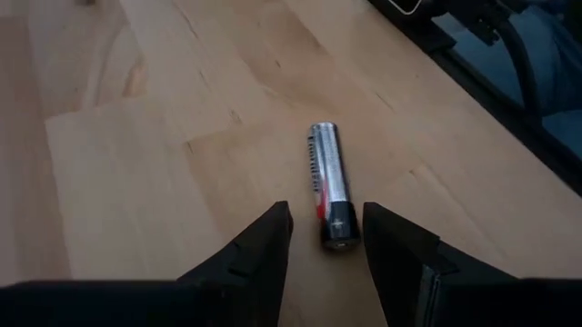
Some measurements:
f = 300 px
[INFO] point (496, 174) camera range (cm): 12.9
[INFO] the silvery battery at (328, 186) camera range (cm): 10.9
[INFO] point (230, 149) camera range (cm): 12.0
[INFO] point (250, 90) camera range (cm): 13.9
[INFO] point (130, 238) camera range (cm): 9.8
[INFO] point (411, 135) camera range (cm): 13.5
